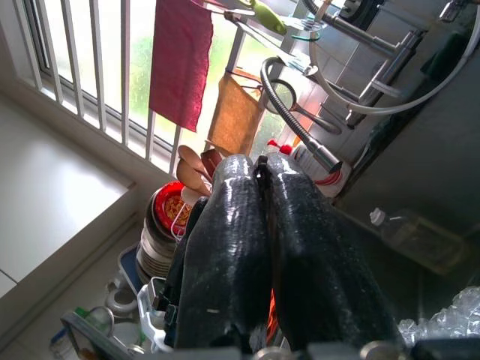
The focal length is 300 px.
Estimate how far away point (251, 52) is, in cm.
64.4
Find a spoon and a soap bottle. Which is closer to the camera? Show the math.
Spoon: at (187, 154), depth ≈ 79.1 cm
Soap bottle: at (412, 235), depth ≈ 51.1 cm
Compare the depths: 51.1 < 79.1
Closer to the camera: soap bottle
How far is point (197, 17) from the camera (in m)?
0.597
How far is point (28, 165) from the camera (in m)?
1.026
